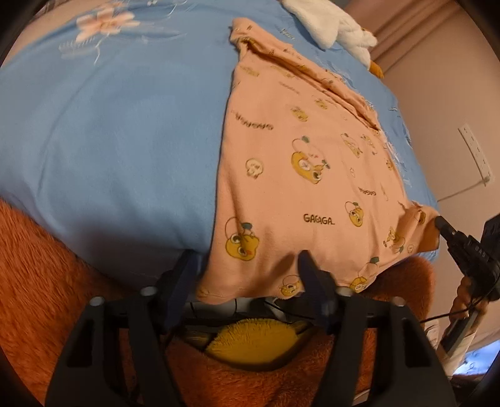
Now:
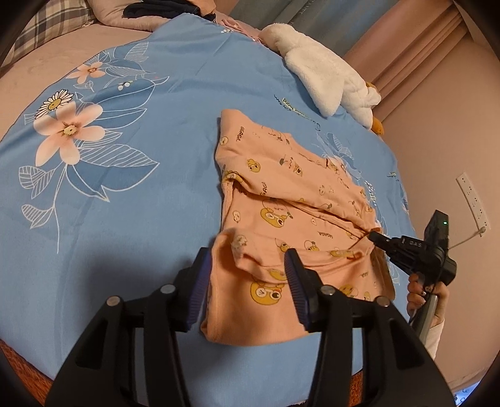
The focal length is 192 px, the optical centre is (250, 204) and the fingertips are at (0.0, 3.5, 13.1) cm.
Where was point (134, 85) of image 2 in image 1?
[160, 2]
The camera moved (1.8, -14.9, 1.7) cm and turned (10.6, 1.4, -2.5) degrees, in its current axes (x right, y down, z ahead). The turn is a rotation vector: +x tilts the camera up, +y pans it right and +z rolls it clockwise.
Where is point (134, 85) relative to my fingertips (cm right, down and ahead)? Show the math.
In image 1: (160, 2)
Lens distortion: too large to triangulate
Estimated depth: about 19.5 cm
Right of the camera: about -16.4 cm
Down from the camera: about -16.8 cm
Offset = (right, down, depth) - fingertips = (-16.4, -16.8, 19.5) - (0.0, 3.5, 13.1) = (-16.4, -20.3, 6.4) cm
Between the fingers? no
